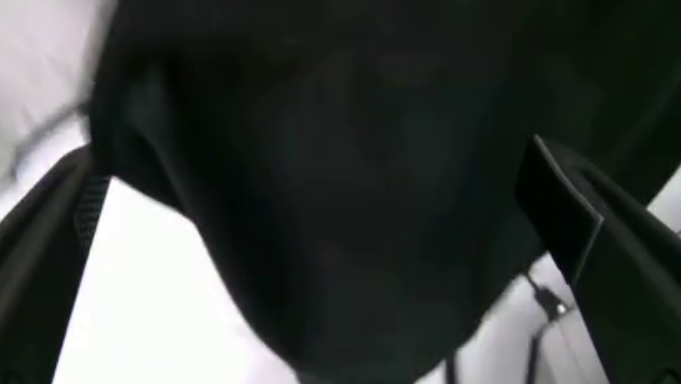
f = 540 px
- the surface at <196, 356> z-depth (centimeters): 110
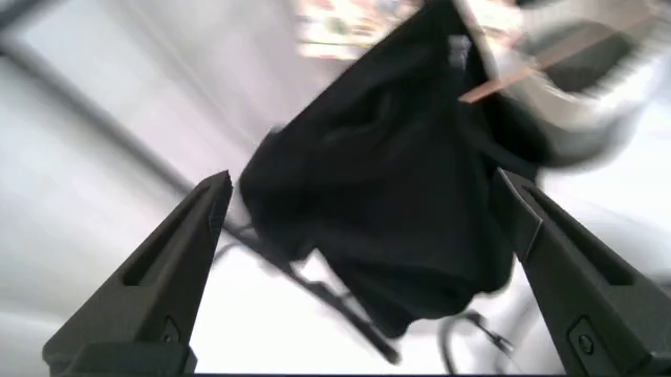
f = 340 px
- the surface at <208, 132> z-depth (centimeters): 136
